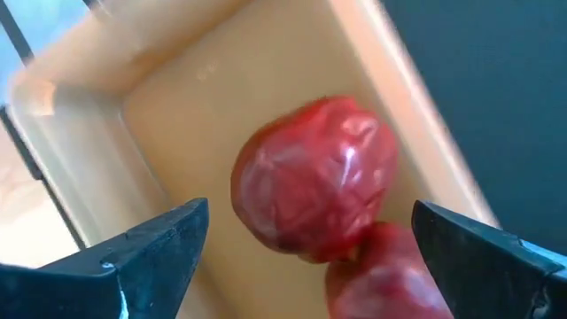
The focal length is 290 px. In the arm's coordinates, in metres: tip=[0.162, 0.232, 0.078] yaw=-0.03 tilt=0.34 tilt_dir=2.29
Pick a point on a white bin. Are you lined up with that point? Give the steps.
White bin: pixel (144, 98)
Spot straight below the gripper: (322, 196)
Offset right in the picture ~ -0.142 m
Offset up in the picture ~ 0.058 m
Picture right, in the arm's axes = (cos(yaw), sin(yaw)) = (cos(-0.03), sin(-0.03)) = (1.000, -0.030)
Picture up, in the arm's axes = (-sin(yaw), cos(yaw)) = (0.030, 1.000)
Move = offset right * picture right + offset up * picture up = -0.142 * (1.000, -0.030) + 0.058 * (0.030, 1.000) = (-0.140, 0.062) m
New position = tip + move = (0.162, 0.232) + (-0.140, 0.062) = (0.022, 0.294) m
Length of the move = sqrt((-0.140)**2 + 0.062**2) = 0.153 m
Lined up (within 0.02 m)? 0.153 >= 0.02, so no
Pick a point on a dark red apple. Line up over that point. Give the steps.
Dark red apple: pixel (315, 164)
Spot straight below the gripper: (322, 196)
Offset right in the picture ~ -0.003 m
Offset up in the picture ~ 0.016 m
Picture right, in the arm's axes = (cos(yaw), sin(yaw)) = (cos(-0.03), sin(-0.03)) = (1.000, -0.030)
Picture up, in the arm's axes = (-sin(yaw), cos(yaw)) = (0.030, 1.000)
Move = offset right * picture right + offset up * picture up = -0.003 * (1.000, -0.030) + 0.016 * (0.030, 1.000) = (-0.003, 0.016) m
New position = tip + move = (0.162, 0.232) + (-0.003, 0.016) = (0.159, 0.248) m
Length of the move = sqrt((-0.003)**2 + 0.016**2) = 0.016 m
Lined up before the move (within 0.02 m)? 0.016 < 0.02, so yes
